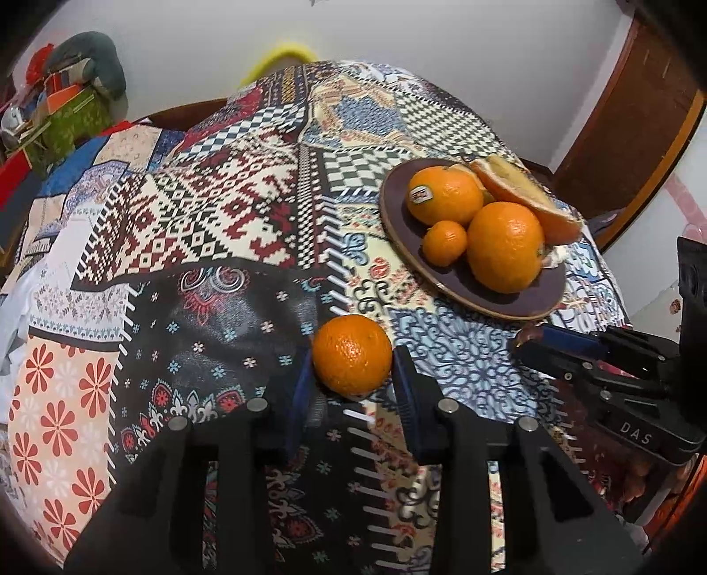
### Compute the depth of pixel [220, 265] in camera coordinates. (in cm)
14.4 centimeters

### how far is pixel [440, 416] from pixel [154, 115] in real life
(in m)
0.958 meters

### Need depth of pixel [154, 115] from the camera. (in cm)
53.2 centimeters

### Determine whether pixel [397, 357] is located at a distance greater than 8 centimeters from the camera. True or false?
True

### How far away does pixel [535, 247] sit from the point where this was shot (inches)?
6.0 inches

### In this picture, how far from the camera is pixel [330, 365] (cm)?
10.4 centimeters

